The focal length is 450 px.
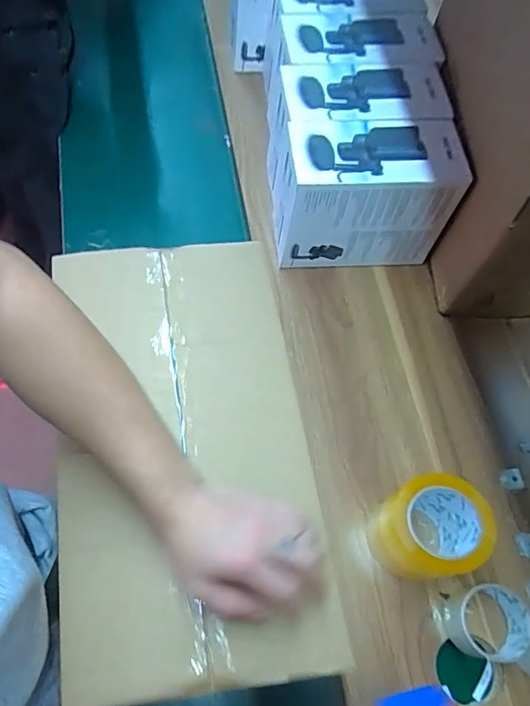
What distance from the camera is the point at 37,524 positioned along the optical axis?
17.58 inches

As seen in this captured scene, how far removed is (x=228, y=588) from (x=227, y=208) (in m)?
1.095

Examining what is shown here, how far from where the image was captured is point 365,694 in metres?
0.434

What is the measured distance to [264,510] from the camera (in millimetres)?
351

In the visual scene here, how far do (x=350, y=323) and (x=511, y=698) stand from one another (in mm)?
539

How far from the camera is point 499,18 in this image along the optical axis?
0.928m

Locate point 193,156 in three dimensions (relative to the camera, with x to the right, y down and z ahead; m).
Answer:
(-0.199, -0.478, 1.310)

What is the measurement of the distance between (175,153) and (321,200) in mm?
798

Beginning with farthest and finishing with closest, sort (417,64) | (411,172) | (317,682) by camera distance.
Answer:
(417,64) → (411,172) → (317,682)

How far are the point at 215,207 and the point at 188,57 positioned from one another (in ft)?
1.003

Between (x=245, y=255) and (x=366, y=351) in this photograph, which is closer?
(x=245, y=255)

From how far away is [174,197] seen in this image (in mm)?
1364

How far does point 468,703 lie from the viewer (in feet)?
1.577

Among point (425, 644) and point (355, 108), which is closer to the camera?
point (425, 644)

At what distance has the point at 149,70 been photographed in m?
1.270

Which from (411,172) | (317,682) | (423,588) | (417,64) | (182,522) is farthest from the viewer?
(417,64)

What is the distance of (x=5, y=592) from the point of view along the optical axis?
0.256 metres

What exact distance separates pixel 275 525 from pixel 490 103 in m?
1.031

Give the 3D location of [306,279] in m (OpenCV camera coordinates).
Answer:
(0.059, -0.101, 0.778)

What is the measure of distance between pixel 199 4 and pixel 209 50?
10.4 centimetres

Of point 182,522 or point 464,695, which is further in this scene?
point 464,695

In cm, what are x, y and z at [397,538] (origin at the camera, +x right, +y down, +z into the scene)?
(15.2, 21.9, 50.2)

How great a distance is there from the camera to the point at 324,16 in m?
0.860
